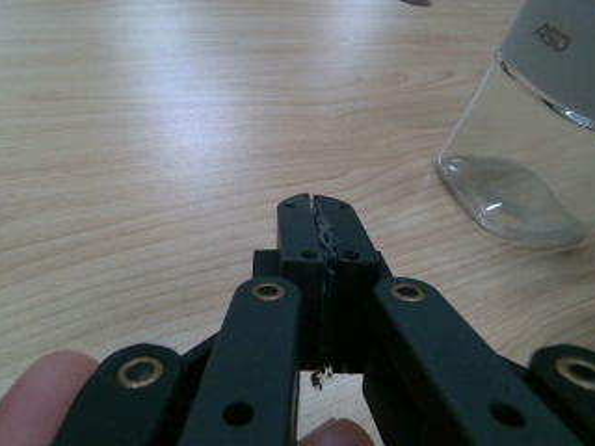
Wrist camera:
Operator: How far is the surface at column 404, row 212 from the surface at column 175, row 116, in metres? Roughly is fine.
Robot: Straight line: 0.13m.
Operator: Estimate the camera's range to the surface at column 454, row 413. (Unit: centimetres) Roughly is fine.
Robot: I'd estimate 5cm.
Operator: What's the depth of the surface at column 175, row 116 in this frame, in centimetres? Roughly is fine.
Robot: 22cm from the camera.
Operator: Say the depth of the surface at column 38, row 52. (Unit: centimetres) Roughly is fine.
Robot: About 24cm from the camera.
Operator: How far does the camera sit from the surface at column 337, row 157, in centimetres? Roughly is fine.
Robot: About 22cm.
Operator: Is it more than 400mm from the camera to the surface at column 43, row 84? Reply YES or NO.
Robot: NO
